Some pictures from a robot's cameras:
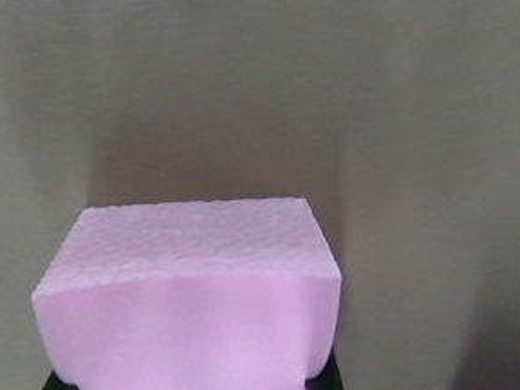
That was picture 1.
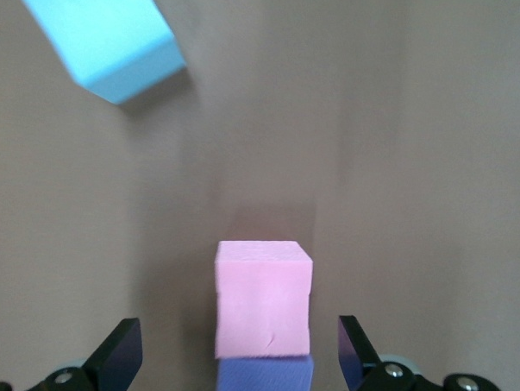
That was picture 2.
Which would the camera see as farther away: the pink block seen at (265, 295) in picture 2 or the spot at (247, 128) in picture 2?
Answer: spot at (247, 128) in picture 2
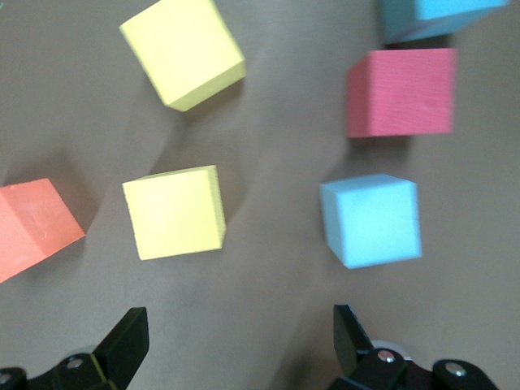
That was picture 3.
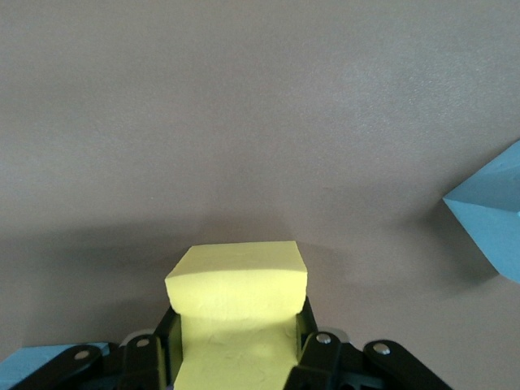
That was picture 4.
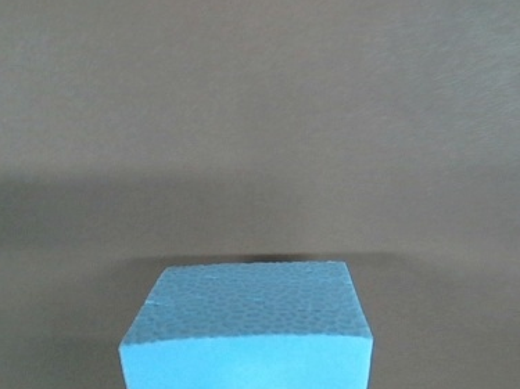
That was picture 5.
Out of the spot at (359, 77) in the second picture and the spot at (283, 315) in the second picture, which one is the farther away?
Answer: spot at (359, 77) in the second picture
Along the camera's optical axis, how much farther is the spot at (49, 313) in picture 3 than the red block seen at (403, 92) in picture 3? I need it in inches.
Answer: 3.1
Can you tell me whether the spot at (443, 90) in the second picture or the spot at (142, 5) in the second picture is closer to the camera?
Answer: spot at (142, 5) in the second picture
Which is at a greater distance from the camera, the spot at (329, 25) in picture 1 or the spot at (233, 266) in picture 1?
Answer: spot at (329, 25) in picture 1
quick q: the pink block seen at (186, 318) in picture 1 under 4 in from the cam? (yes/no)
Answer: No
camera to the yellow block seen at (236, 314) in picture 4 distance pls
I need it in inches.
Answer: 5.2
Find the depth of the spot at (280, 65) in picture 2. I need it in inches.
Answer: 9.9
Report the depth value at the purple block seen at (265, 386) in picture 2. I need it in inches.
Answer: 8.2
